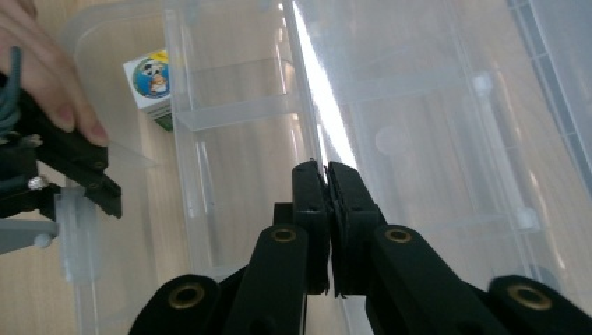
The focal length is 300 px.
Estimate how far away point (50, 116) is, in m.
0.148
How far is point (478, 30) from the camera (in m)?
0.325
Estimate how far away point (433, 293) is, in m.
0.055
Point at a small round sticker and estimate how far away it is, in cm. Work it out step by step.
Position in the image: (151, 73)
Edges: (150, 59), (150, 98)
Apparent span = 98 - 59 = 39 px
True span ≈ 3.3 cm
Distance = focal length · true span / apparent span = 300 · 3.3 / 39 = 25.4 cm
